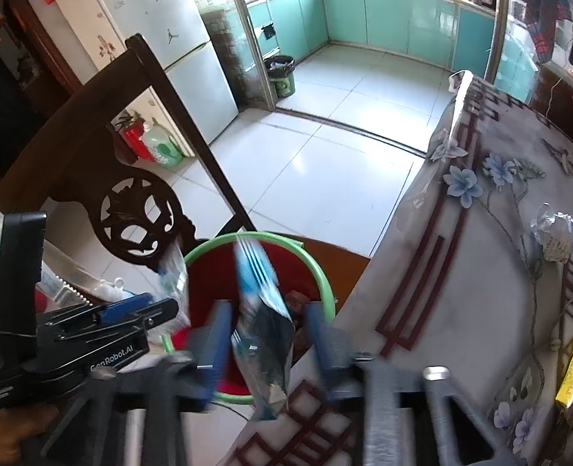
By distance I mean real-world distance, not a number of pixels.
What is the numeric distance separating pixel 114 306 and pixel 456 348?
12.44 inches

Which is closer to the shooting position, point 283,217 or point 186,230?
point 186,230

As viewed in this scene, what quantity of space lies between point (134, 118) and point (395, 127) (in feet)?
5.52

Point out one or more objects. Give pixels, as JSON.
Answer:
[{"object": "crumpled white wrapper", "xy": [552, 236]}, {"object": "floral-cloth table", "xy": [502, 278]}]

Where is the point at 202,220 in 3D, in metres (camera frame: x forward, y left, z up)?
(1.275, 0.431, 0.068)

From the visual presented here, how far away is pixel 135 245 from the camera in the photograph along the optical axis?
0.41 metres

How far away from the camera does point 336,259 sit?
58.2cm

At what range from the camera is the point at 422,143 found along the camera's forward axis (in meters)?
1.28

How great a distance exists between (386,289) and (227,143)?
5.012ft

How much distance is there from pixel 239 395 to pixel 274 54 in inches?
84.86

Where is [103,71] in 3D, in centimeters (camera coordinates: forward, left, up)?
(26.0, 27.5, 25.4)

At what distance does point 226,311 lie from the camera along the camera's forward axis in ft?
0.36

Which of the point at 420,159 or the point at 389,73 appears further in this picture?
the point at 389,73

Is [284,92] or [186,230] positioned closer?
[186,230]

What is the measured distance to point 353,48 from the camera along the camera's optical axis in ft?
6.77

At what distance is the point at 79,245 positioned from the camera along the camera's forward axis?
138.5 cm

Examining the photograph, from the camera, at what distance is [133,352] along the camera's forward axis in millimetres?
119

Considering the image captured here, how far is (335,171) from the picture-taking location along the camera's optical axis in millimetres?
1276
